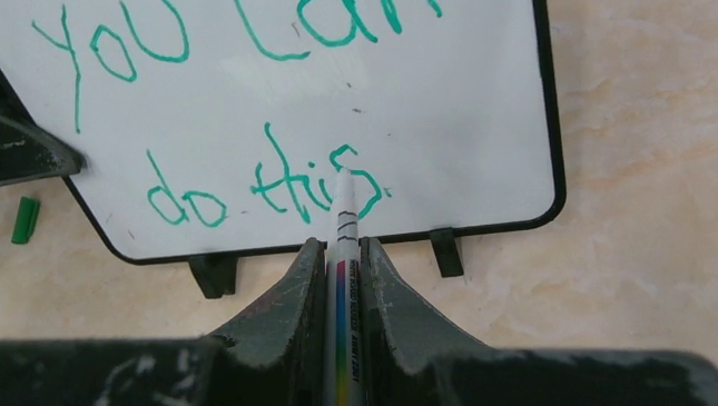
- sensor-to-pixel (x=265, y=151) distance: 263 mm
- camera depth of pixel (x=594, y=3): 324 mm
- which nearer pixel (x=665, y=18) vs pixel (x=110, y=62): pixel (x=110, y=62)
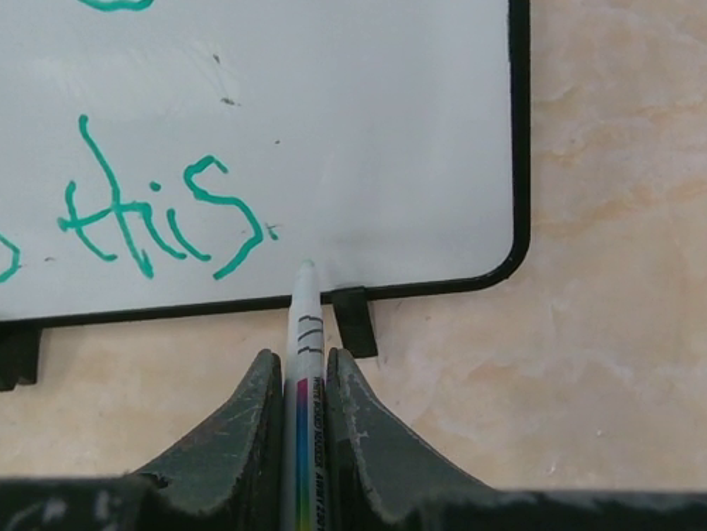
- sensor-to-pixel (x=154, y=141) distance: 202 mm
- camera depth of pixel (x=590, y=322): 251 mm
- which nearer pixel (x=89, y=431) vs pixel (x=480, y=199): pixel (x=480, y=199)
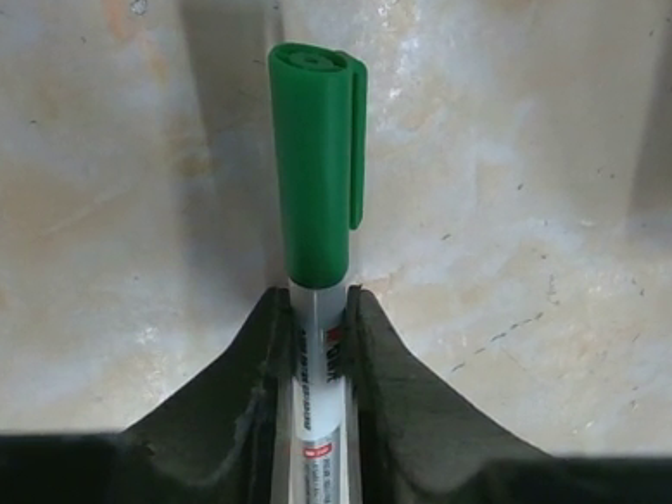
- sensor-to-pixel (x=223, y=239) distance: 141 mm
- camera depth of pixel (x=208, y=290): 146 mm
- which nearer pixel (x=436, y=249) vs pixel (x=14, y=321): pixel (x=14, y=321)
